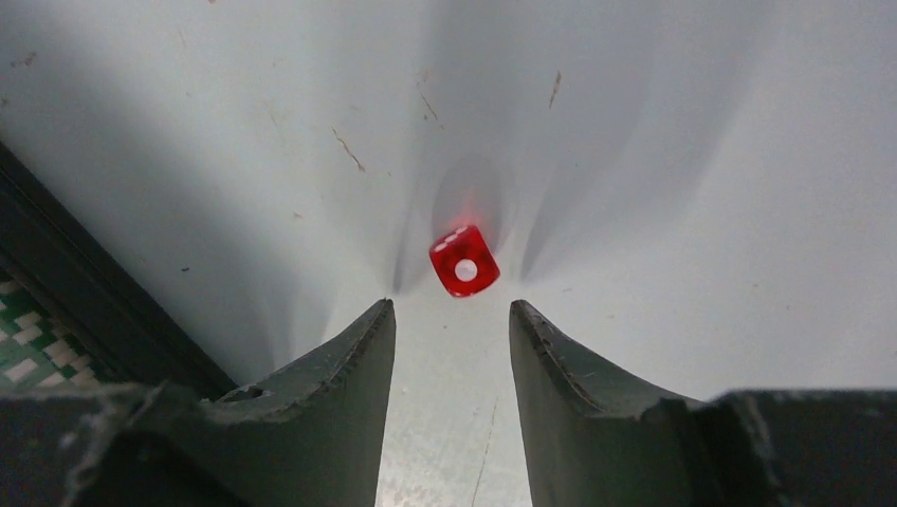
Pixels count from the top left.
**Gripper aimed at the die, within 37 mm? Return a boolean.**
true

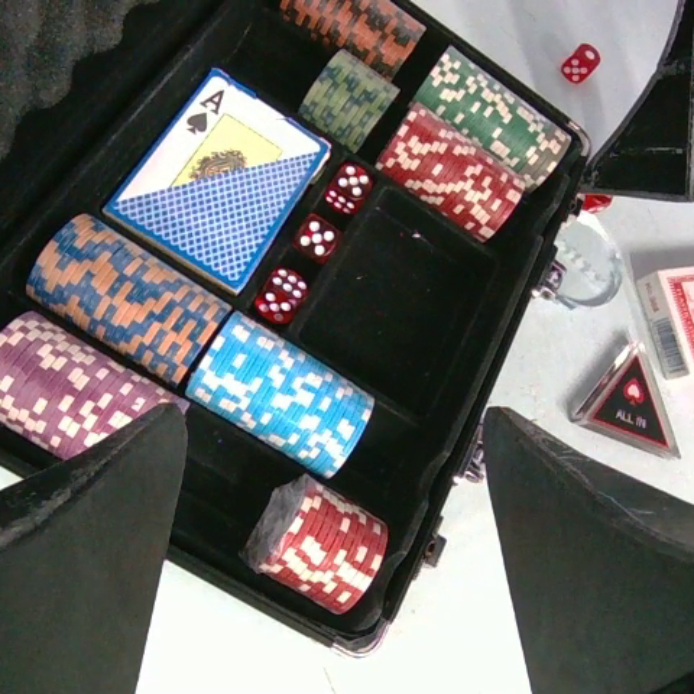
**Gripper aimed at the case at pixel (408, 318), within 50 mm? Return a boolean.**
false

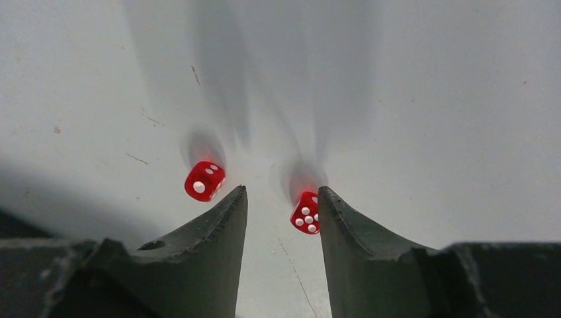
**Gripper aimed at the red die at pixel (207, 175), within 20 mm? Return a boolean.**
false

